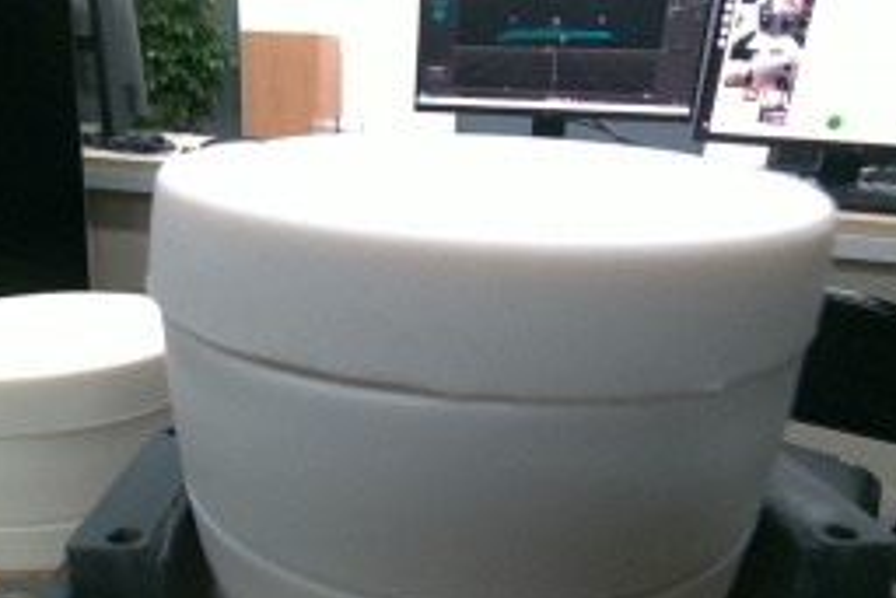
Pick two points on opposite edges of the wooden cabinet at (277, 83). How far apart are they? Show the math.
Physical size ≈ 52.5 cm
Edge pixels: (239, 83), (341, 83)
Size in pixels = 341 - 239 = 102 px
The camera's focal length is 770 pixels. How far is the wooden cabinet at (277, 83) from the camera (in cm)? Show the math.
Depth = focal length × physical size / size in pixels = 770 × 52.5 / 102 = 396.3 cm
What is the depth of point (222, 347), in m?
0.060
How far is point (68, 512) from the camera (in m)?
0.133
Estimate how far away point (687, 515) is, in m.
0.063
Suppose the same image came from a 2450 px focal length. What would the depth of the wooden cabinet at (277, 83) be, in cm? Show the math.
Depth = focal length × physical size / size in pixels = 2450 × 52.5 / 102 = 1261.0 cm
